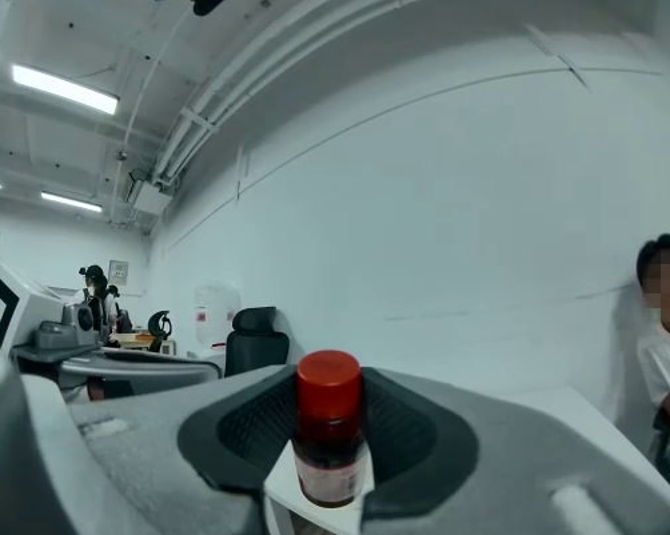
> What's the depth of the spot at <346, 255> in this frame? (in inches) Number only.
38.2
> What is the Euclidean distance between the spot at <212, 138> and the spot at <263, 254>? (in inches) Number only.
98.4
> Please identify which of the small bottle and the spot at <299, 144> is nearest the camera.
small bottle
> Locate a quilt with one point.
Not in the image
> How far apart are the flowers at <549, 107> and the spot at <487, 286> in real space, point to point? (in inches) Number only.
Not in this picture
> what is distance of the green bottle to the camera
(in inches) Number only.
Not visible
